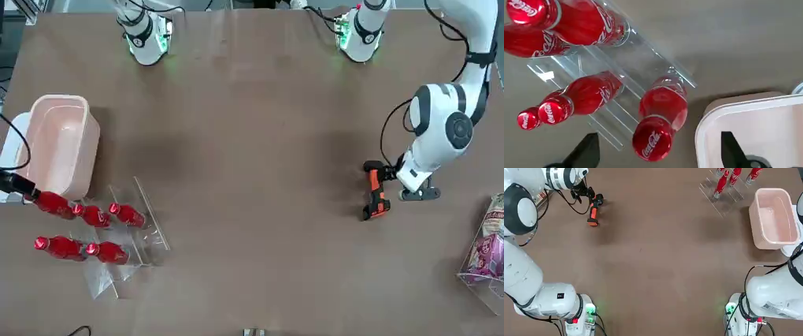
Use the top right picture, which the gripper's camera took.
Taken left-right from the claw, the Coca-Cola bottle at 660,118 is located 0.1 cm left.
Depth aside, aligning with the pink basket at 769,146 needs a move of 22.4 cm right and 17.3 cm down.
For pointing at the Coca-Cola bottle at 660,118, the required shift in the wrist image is up.
